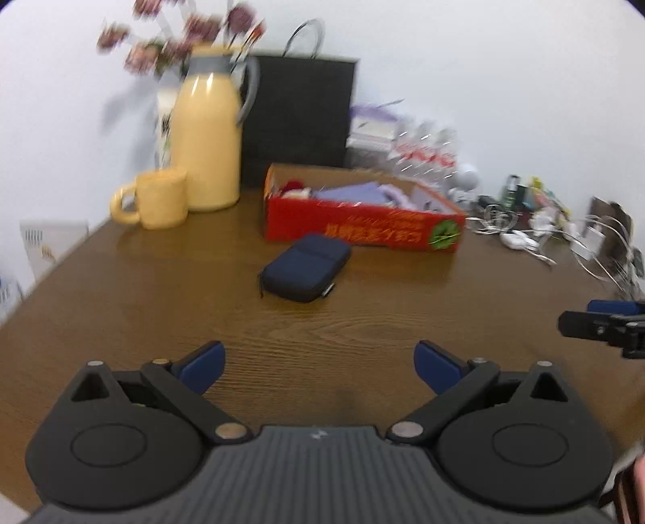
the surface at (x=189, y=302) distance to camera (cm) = 29.3
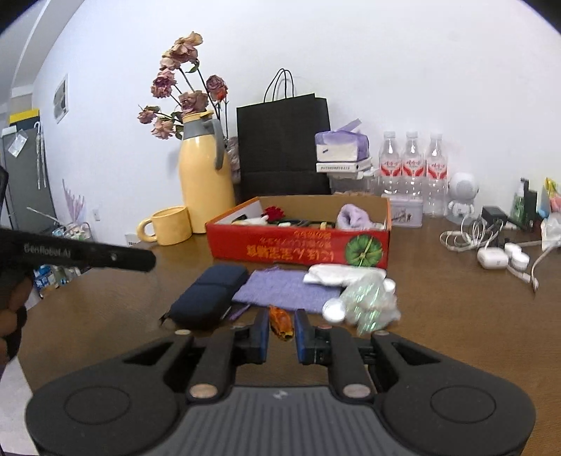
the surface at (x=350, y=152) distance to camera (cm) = 52.5
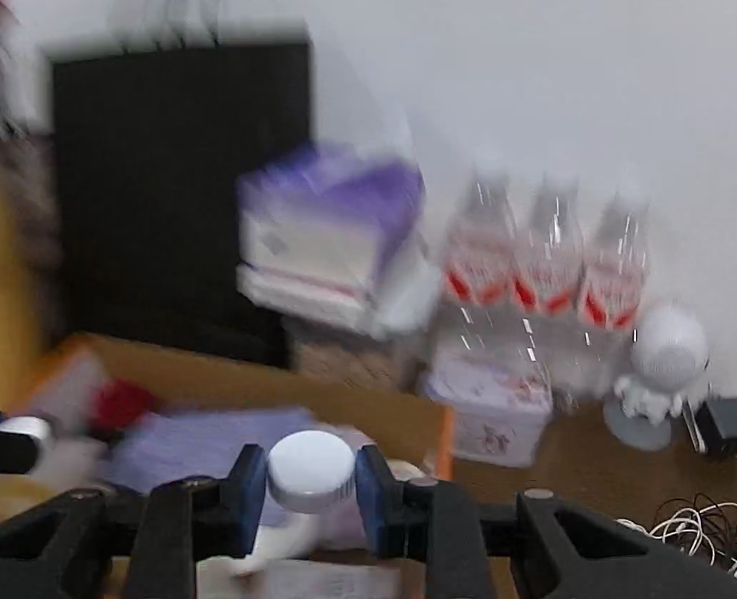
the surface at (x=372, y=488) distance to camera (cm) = 10.8
